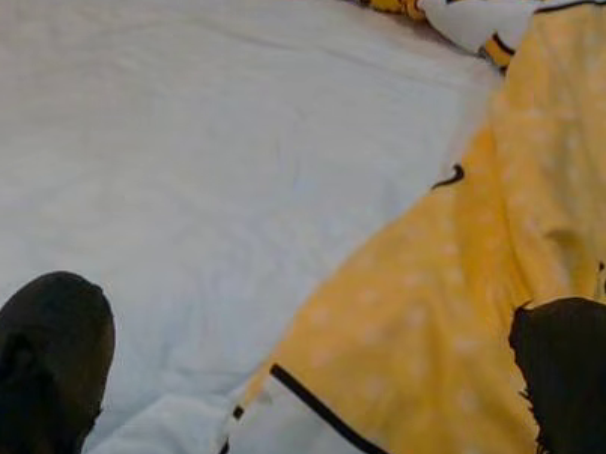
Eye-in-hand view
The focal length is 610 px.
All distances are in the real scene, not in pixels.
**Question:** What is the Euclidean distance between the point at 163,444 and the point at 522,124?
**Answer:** 305 mm

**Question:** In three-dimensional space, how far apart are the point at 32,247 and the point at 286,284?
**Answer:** 186 mm

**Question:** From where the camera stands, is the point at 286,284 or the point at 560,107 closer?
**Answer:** The point at 286,284

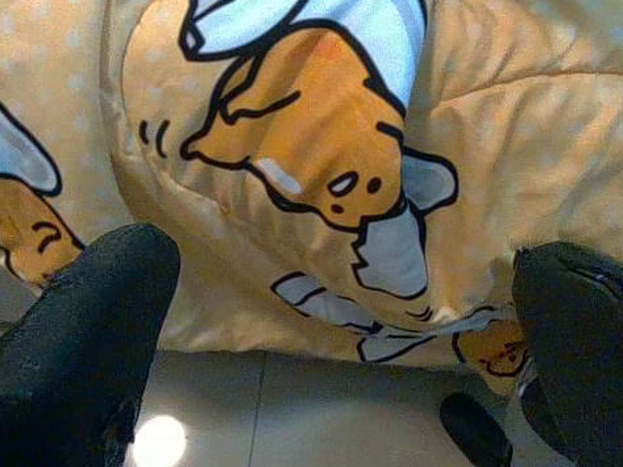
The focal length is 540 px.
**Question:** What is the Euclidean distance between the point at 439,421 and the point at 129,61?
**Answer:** 686 mm

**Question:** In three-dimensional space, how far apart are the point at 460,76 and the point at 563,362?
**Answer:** 287 mm

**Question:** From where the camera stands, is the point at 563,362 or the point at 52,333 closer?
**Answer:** The point at 52,333

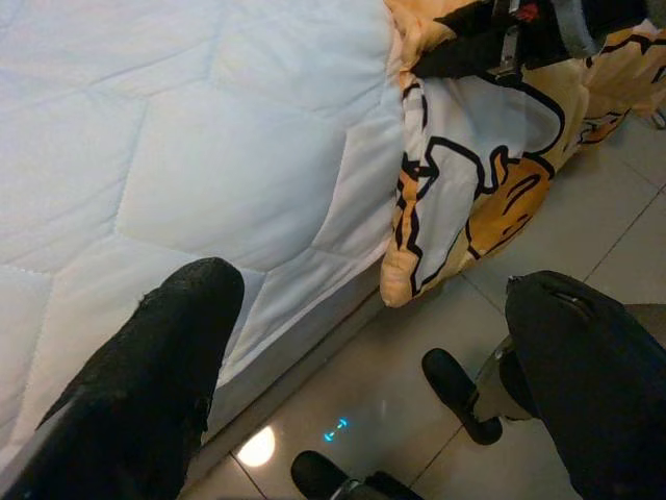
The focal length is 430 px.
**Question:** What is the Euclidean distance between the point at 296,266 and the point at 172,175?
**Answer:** 92 mm

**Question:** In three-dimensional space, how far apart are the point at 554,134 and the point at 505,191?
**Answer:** 64 mm

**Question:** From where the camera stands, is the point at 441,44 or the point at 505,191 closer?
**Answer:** The point at 441,44

